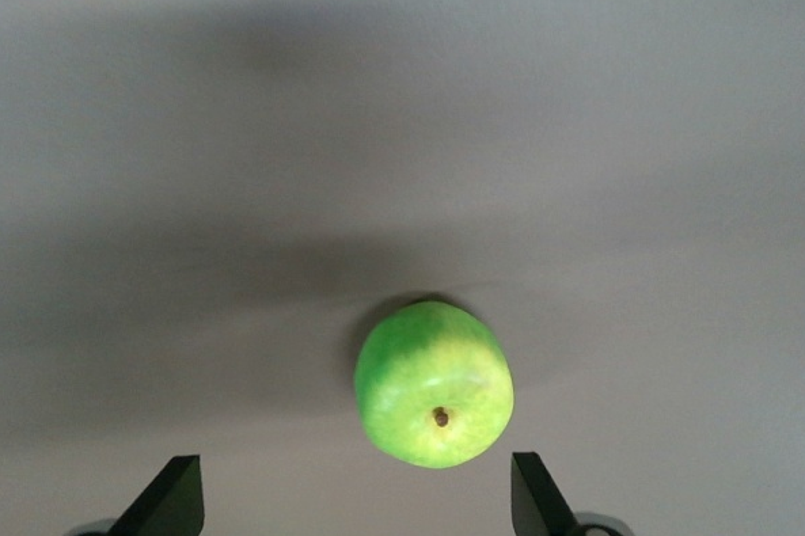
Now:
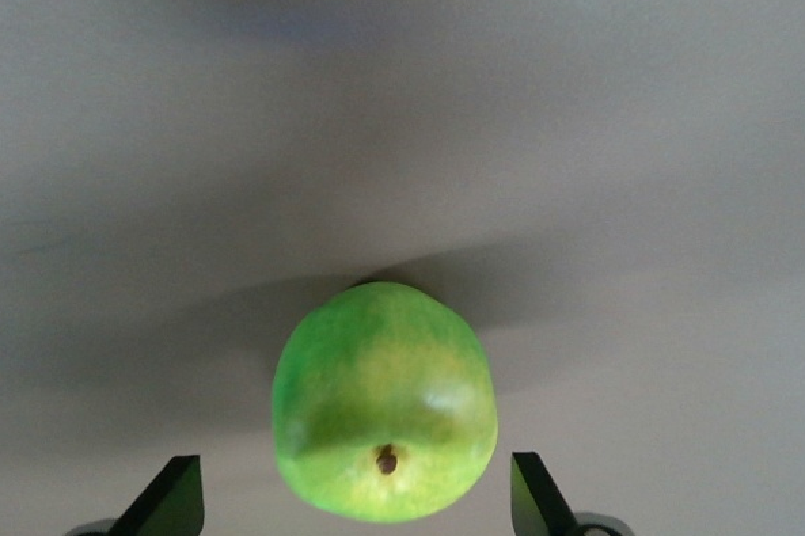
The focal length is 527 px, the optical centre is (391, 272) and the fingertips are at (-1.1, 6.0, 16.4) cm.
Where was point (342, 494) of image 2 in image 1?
[410, 441]
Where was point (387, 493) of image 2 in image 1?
[440, 441]
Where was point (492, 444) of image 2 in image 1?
[510, 412]
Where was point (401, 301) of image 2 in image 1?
[450, 313]
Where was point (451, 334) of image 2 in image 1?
[484, 334]
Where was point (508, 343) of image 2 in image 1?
[520, 348]
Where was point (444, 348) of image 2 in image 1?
[481, 342]
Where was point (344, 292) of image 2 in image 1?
[406, 307]
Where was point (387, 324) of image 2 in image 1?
[445, 326]
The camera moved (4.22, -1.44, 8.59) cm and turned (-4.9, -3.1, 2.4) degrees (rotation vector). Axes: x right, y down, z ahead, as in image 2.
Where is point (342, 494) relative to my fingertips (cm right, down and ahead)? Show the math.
Same point in image 1: (410, 441)
Lens distortion: small
Corrected for the turn = (410, 441) rotated by (4.9, 3.1, -2.4) degrees = (444, 392)
Parallax in x = 444 − 342 = 102 px
Pixels from centre = 444 − 391 = 53 px
Depth = (focal length × move right − pixels from centre × move ahead) ÷ parallax = (527 × 4.22 − 53 × 8.59) ÷ 102 = (2223.94 − 455.27) ÷ 102 = 1768.67 ÷ 102 = 17.3 cm
Right of the camera = (x − centre x) × depth ÷ focal length = (342 − 391) × 17.3 ÷ 527 = -1.6 cm
Down from the camera = (y − centre y) × depth ÷ focal length = (494 − 272) × 17.3 ÷ 527 = 7.3 cm
Offset = (right, down, depth) − fingertips = (-1.6, 7.3, 17.3) − (-1.1, 6.0, 16.4) = (-0.5, 1.3, 0.9) cm
Is that point where the fingertips would close? maybe
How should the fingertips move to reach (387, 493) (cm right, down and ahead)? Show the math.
Same point in image 1: (440, 441)
Lens distortion: small
Corrected for the turn = (440, 441) rotated by (4.9, 3.1, -2.4) degrees = (473, 391)
Parallax in y = 391 − 493 = -102 px
Pixels from centre = 391 − 272 = 119 px
Depth = (focal length × move down − pixels from centre × move ahead) ÷ parallax = (527 × (-1.44) − 119 × 8.59) ÷ (-102) = (-758.88 − 1022.21) ÷ (-102) = -1781.09 ÷ (-102) = 17.5 cm
Right of the camera = (x − centre x) × depth ÷ focal length = (387 − 391) × 17.5 ÷ 527 = -0.1 cm
Down from the camera = (y − centre y) × depth ÷ focal length = (493 − 272) × 17.5 ÷ 527 = 7.3 cm
Offset = (right, down, depth) − fingertips = (-0.1, 7.3, 17.5) − (-1.1, 6.0, 16.4) = (1.0, 1.3, 1.1) cm
Is that point where the fingertips would close? maybe
